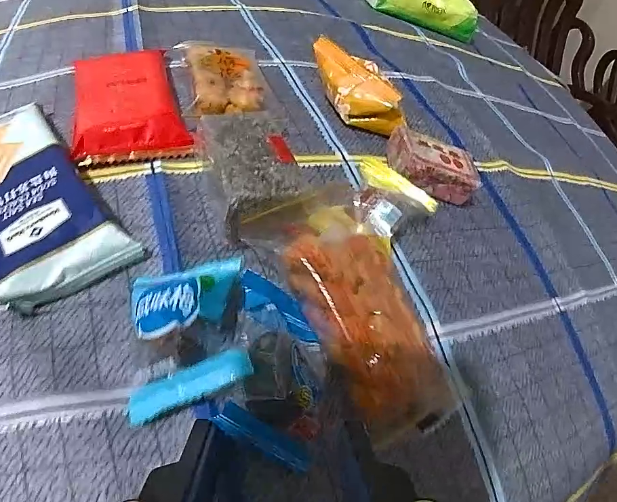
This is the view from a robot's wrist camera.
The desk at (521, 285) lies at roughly 0.22 meters from the camera.
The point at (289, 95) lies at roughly 0.26 meters from the camera.
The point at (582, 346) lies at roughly 0.21 meters from the camera.
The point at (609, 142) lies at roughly 0.48 meters from the camera.
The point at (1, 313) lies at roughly 0.13 meters from the camera.
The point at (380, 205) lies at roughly 0.19 meters from the camera.
